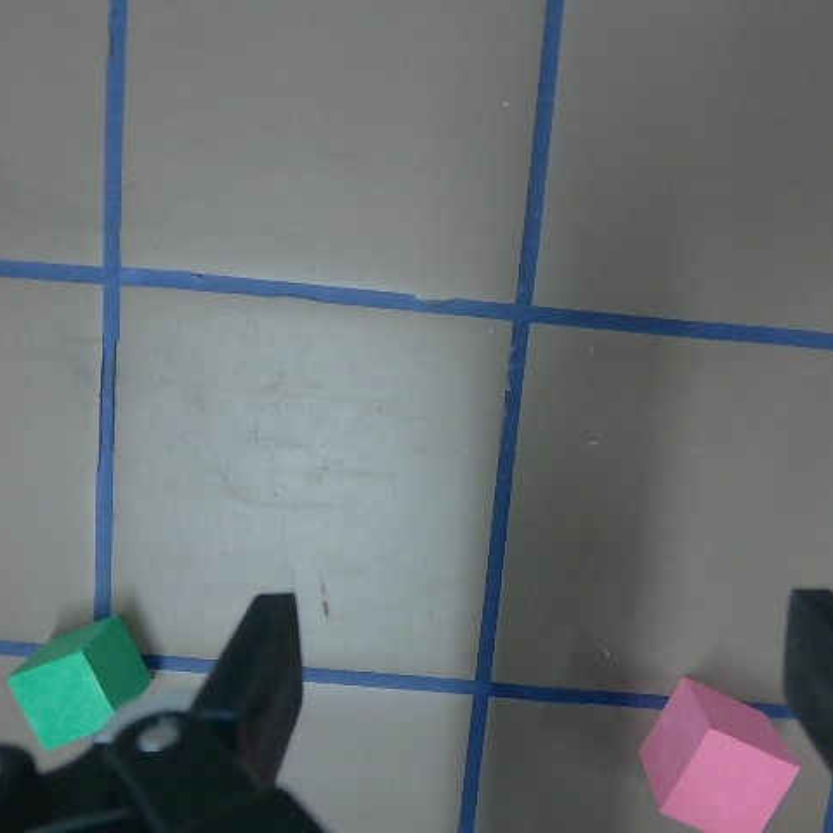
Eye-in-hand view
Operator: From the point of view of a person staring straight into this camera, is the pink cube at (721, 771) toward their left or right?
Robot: left
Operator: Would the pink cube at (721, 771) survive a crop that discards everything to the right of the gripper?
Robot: no
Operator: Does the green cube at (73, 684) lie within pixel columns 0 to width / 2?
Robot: yes
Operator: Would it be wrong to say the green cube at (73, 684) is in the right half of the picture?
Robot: yes
